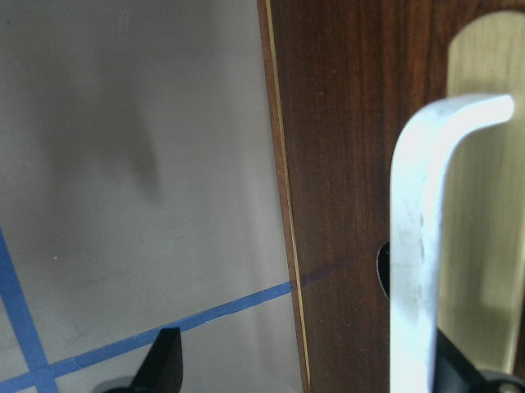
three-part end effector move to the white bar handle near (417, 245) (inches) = right: 1 / up: 2 / back: 2
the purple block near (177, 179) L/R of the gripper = not in view
